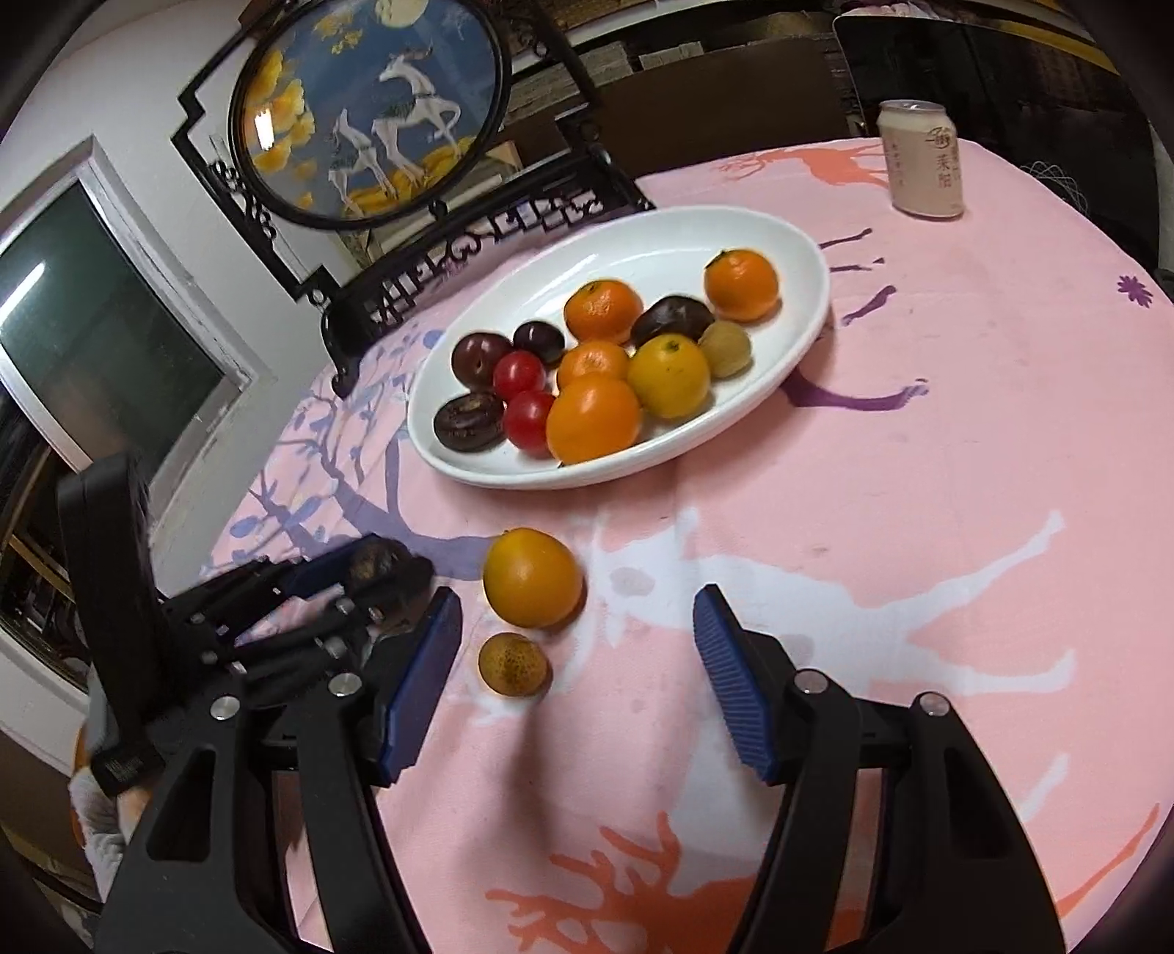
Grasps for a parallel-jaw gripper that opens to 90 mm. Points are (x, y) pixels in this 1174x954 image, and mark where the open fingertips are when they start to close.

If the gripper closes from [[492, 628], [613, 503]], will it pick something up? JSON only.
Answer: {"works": false, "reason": "blocked"}

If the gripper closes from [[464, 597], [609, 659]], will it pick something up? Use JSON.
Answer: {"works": true}

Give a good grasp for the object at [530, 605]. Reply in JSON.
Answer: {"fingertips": [[477, 586], [616, 627]]}

